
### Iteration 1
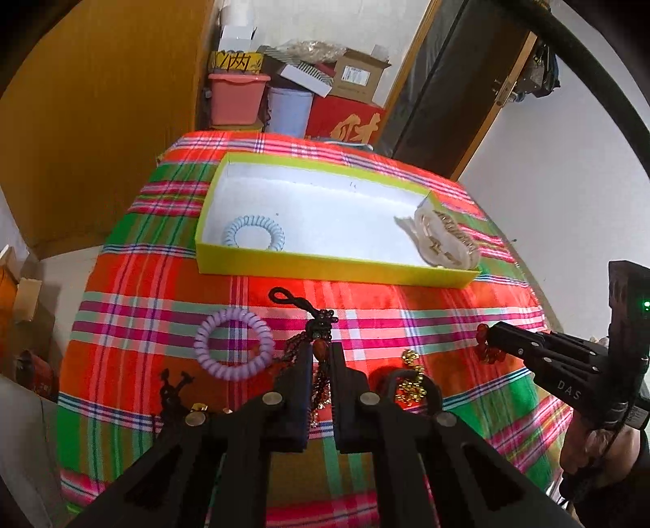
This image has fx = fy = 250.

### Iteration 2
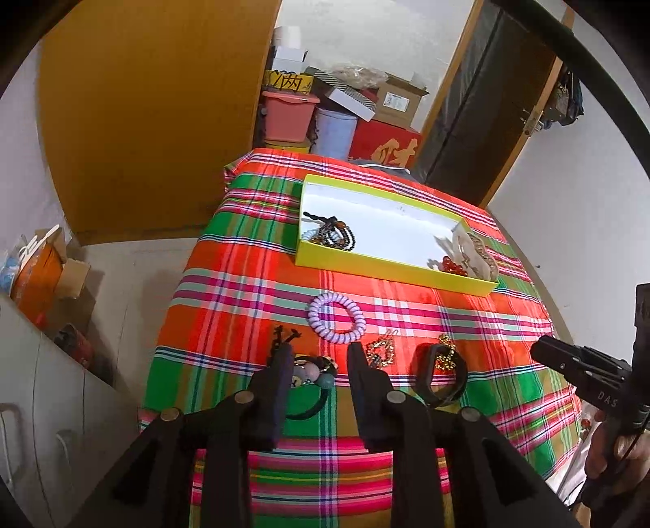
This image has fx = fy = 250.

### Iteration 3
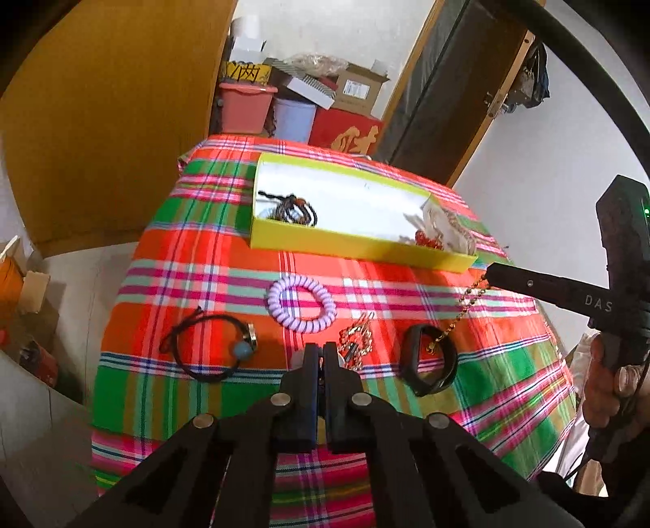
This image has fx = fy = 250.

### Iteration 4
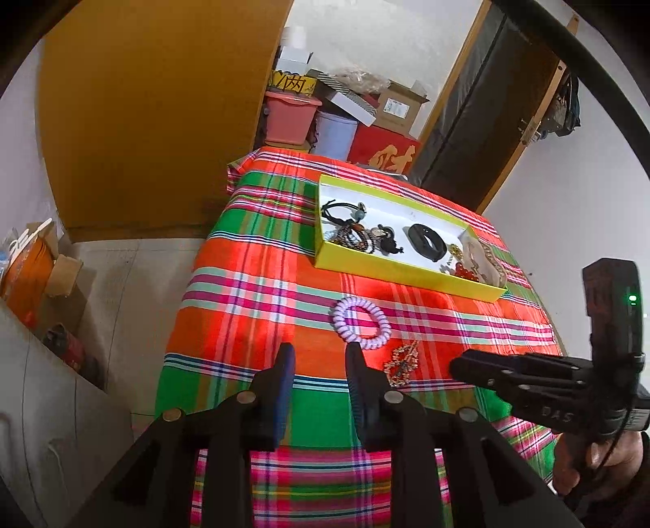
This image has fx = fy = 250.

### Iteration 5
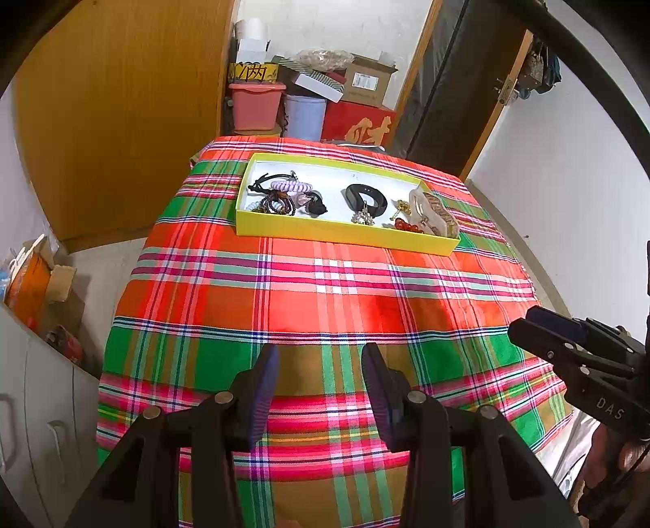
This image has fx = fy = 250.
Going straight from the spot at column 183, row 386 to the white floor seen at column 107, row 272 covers 91.8cm.
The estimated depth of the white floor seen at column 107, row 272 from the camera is 70.1cm.
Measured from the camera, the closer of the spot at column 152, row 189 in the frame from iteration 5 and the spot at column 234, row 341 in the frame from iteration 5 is the spot at column 234, row 341 in the frame from iteration 5.
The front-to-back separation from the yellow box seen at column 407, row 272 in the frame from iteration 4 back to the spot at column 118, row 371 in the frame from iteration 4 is 24.5cm.
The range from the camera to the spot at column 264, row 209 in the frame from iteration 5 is 27.0cm.
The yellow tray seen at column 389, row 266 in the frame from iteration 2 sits 25.6cm from the camera.
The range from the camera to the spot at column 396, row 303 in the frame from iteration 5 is 24.5cm.
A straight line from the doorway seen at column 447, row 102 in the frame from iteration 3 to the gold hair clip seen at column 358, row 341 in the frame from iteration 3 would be 214.6cm long.
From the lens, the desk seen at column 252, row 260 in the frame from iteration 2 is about 24.6cm away.
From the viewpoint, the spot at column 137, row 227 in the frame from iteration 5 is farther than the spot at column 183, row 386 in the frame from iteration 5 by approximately 61.6cm.
